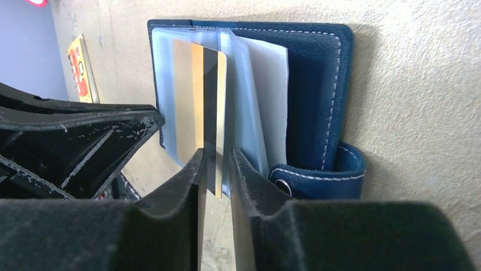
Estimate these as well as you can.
Relative to where the hand is now, is the wallet seen at (322, 172) left or right?
A. left
B. right
Answer:
B
